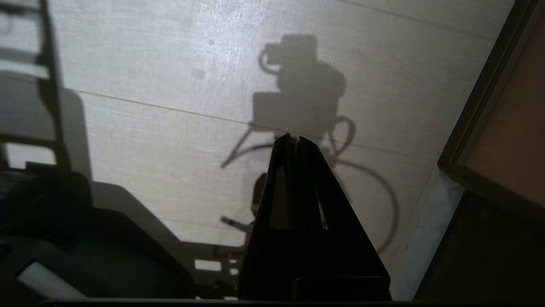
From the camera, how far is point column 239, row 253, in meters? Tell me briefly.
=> The distance between the lens and point column 239, row 253 is 0.509 meters.
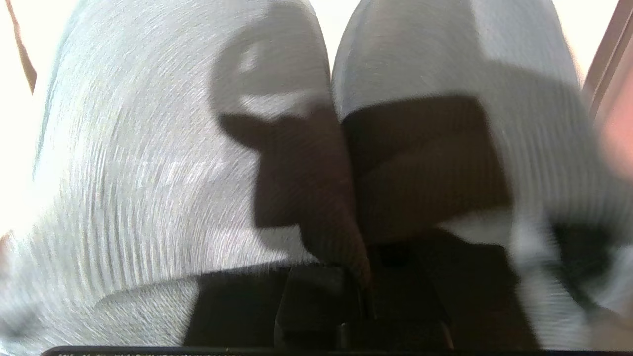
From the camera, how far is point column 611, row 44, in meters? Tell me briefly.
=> The distance between the lens and point column 611, row 44 is 0.370 meters.
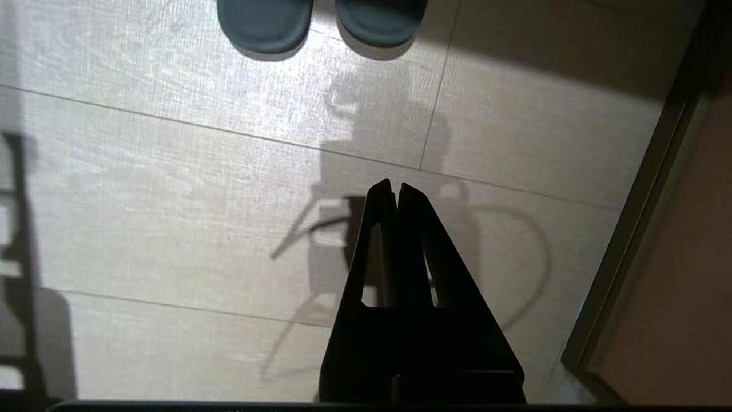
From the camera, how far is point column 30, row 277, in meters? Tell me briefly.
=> The distance between the lens and point column 30, row 277 is 0.370 meters.
